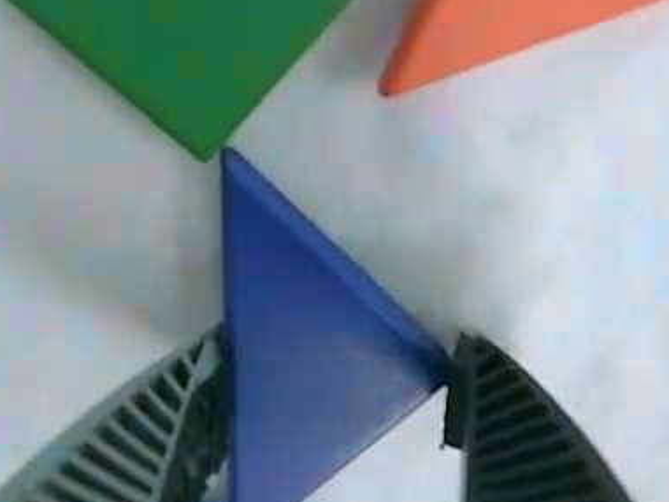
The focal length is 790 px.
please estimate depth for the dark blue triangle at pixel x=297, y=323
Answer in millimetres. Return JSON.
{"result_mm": 111}

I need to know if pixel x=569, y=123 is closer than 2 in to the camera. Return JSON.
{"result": false}

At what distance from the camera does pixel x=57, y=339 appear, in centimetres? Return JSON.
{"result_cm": 12.1}

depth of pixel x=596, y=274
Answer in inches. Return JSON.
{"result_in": 4.9}

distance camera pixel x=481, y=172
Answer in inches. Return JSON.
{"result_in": 4.6}

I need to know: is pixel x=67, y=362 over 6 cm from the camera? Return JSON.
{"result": true}

